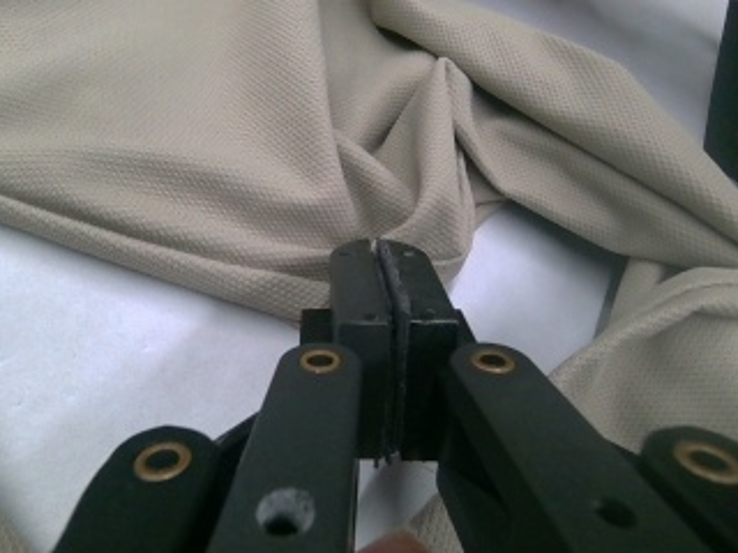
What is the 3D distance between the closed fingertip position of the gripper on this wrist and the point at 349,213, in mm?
22

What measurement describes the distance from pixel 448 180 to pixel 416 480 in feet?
0.221

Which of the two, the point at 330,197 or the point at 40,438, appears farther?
the point at 330,197

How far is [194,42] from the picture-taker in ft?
0.439

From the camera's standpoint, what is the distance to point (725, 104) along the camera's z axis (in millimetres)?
215

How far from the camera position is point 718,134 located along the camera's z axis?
0.205 meters

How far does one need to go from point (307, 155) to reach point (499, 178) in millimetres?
57

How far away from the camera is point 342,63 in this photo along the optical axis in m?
0.153

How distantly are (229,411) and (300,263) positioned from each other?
0.109 ft

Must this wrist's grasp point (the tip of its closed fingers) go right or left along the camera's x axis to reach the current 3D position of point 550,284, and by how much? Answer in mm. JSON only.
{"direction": "right", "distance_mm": 52}

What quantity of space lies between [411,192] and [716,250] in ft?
0.280

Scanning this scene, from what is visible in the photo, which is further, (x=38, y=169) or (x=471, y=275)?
(x=471, y=275)

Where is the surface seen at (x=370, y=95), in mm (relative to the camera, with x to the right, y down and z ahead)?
(0, -54, 150)

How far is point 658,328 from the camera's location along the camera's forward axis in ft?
0.434

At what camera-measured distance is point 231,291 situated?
10.8cm

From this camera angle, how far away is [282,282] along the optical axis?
0.098m

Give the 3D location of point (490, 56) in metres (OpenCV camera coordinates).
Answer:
(0.035, -0.065, 0.152)

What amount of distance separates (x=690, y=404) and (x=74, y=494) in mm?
128

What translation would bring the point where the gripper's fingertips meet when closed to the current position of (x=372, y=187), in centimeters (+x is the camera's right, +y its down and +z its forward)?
(0.2, -3.0, 1.3)

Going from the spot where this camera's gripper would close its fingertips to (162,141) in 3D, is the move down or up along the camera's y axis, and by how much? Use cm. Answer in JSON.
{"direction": "up", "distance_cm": 4.0}

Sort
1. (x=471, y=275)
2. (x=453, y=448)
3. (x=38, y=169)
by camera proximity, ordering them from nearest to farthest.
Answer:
(x=453, y=448)
(x=38, y=169)
(x=471, y=275)

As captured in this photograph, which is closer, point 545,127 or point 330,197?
point 330,197

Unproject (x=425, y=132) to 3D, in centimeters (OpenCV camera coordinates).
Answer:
(1.5, -4.0, 14.1)

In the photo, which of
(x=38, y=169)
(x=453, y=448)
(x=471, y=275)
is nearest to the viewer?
(x=453, y=448)

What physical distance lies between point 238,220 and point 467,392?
0.072 meters

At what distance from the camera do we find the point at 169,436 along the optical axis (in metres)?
0.059

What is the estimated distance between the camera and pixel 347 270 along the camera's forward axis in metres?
0.095
